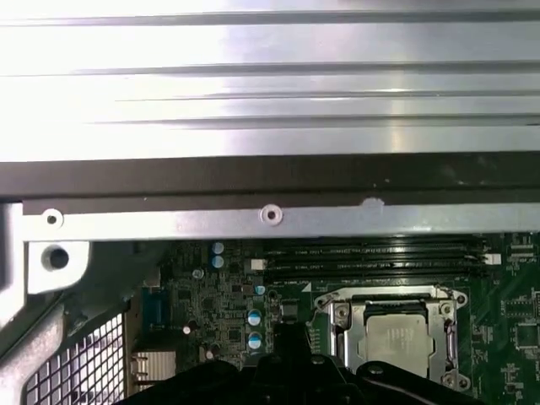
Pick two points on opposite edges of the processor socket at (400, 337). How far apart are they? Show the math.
True size ≈ 8.2 cm
Edge pixels: (330, 339), (455, 337)
Apparent size = √((455 − 330)² + (339 − 337)²) = 125 px
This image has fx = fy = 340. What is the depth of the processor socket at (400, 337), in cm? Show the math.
Distance from the camera = focal length × true size / apparent size = 340 × 8.2 / 125 = 22.3 cm
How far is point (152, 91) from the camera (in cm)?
24.9
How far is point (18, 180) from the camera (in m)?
0.075
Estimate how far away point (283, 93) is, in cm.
25.0
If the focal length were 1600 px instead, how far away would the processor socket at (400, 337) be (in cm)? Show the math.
Distance from the camera = focal length × true size / apparent size = 1600 × 8.2 / 125 = 105.0 cm
